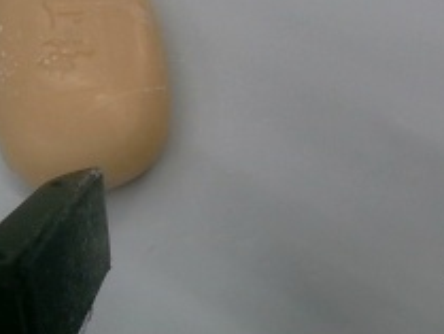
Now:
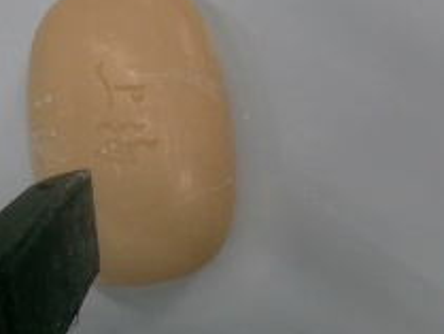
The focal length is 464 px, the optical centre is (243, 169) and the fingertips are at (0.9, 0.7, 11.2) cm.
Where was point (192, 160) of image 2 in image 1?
[125, 66]
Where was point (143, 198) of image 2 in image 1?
[81, 98]
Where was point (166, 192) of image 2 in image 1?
[102, 90]
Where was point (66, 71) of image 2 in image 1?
[16, 6]
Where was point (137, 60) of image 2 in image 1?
out of view
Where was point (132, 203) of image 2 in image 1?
[70, 100]
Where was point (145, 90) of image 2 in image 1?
[84, 15]
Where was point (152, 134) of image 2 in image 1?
[89, 47]
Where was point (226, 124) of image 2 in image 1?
[157, 43]
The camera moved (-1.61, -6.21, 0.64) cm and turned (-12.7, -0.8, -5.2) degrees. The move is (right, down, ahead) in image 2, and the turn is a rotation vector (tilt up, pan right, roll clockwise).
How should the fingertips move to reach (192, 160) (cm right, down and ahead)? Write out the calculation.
Same point in image 1: (125, 66)
Lens distortion: small
Corrected for the turn = (125, 66) rotated by (12.7, 0.8, 5.2) degrees = (138, -60)
Shift in y = -60 − 160 = -220 px
Pixels from centre = -60 − 169 = -229 px
Depth = (focal length × move down − pixels from centre × move ahead) / shift = (464 × (-6.21) − (-229) × 0.64) / (-220) = (-2881.44 − (-146.56)) / (-220) = -2734.88 / (-220) = 12.4 cm
Right of the camera = (x − centre x) × depth / focal length = (192 − 243) × 12.4 / 464 = -1.4 cm
Down from the camera = (y − centre y) × depth / focal length = (160 − 169) × 12.4 / 464 = -0.2 cm
Offset = (right, down, depth) − fingertips = (-1.4, -0.2, 12.4) − (0.9, 0.7, 11.2) = (-2.3, -0.9, 1.2) cm
If I closed now, would that point be between the fingertips? maybe
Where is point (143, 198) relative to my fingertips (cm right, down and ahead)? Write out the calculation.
Same point in image 1: (81, 98)
Lens distortion: small
Corrected for the turn = (81, 98) rotated by (12.7, 0.8, 5.2) degrees = (90, -28)
Shift in y = -28 − 198 = -226 px
Pixels from centre = -28 − 169 = -197 px
Depth = (focal length × move down − pixels from centre × move ahead) / shift = (464 × (-6.21) − (-197) × 0.64) / (-226) = (-2881.44 − (-126.08)) / (-226) = -2755.36 / (-226) = 12.2 cm
Right of the camera = (x − centre x) × depth / focal length = (143 − 243) × 12.2 / 464 = -2.6 cm
Down from the camera = (y − centre y) × depth / focal length = (198 − 169) × 12.2 / 464 = 0.8 cm
Offset = (right, down, depth) − fingertips = (-2.6, 0.8, 12.2) − (0.9, 0.7, 11.2) = (-3.5, 0.1, 1.0) cm
If I closed now, would that point be between the fingertips? maybe
